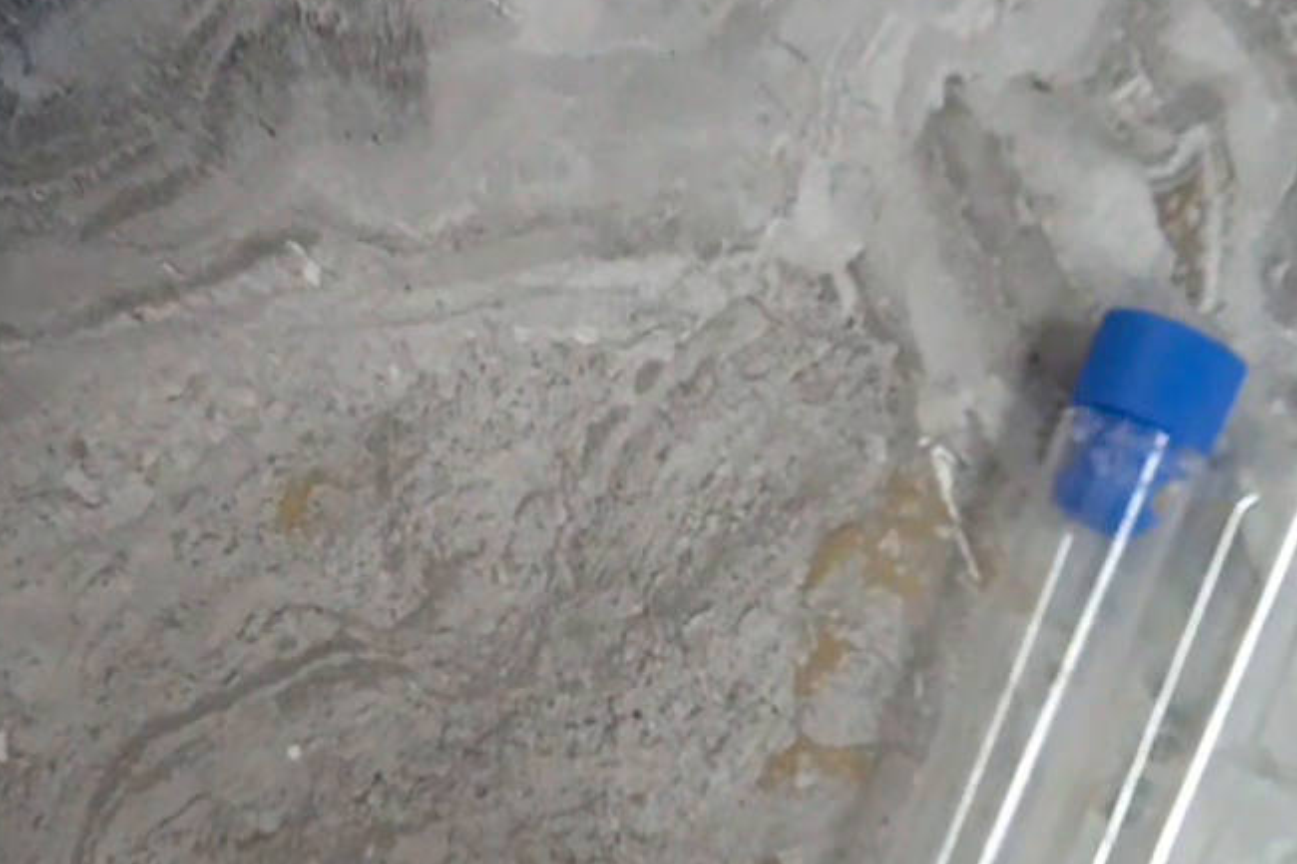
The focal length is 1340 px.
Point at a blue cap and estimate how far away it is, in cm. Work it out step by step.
Position in the image: (1166, 376)
Edge pixels: (1090, 349), (1234, 404)
Size in pixels = √((1234 - 1090)² + (404 - 349)²) = 154 px
Physical size ≈ 1.6 cm
Distance from the camera = focal length · physical size / size in pixels = 1340 · 1.6 / 154 = 13.9 cm
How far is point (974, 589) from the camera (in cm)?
15.3
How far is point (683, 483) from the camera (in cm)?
16.0
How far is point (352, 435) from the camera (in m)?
0.168
